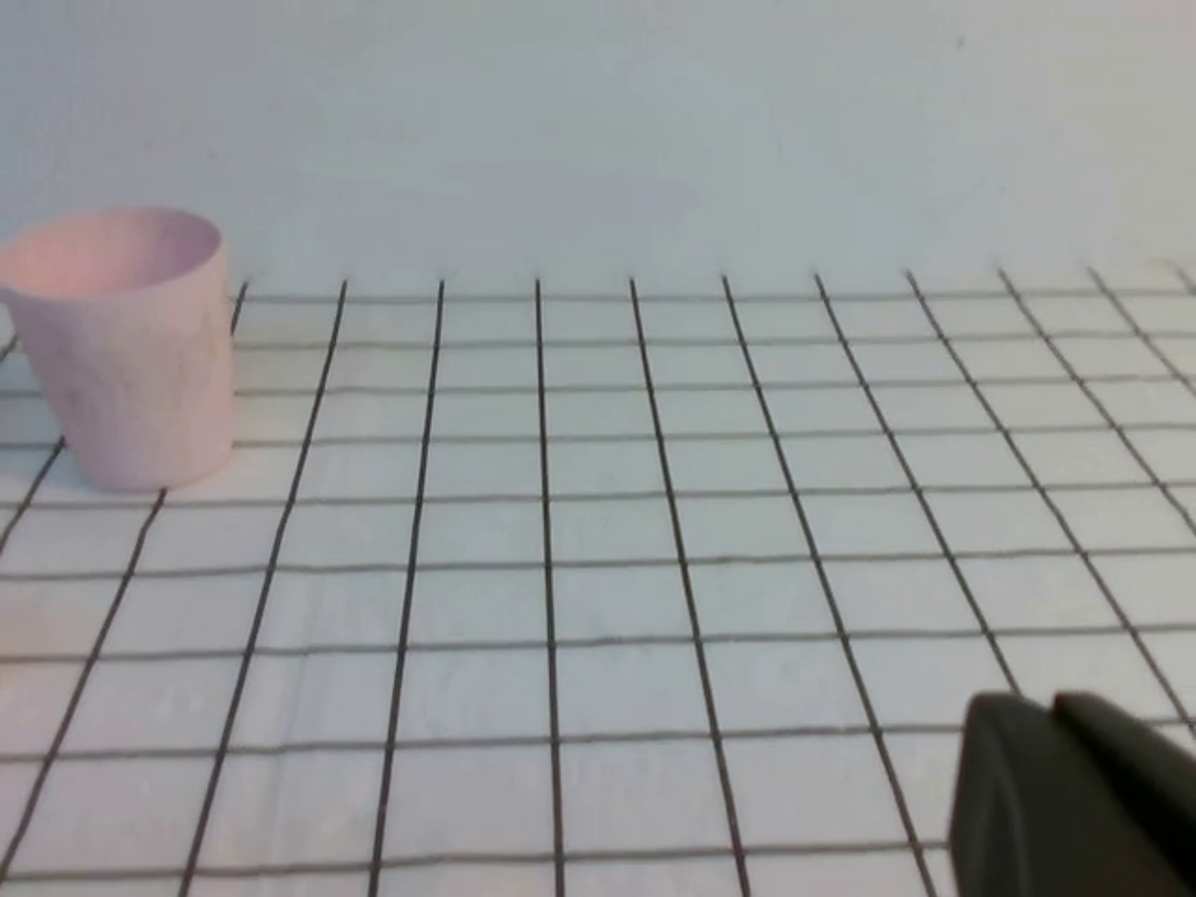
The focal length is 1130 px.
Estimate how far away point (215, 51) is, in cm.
51.8
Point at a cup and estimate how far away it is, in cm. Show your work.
Location: (124, 344)
Opposite edges: (107, 209), (134, 490)
Span in pixels = √((134 - 107)² + (490 - 209)²) = 282 px
Real span ≈ 11.1 cm
Distance = focal length × real span / span in pixels = 1130 × 11.1 / 282 = 44.5 cm
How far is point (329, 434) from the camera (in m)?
0.49
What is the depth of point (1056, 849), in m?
0.08
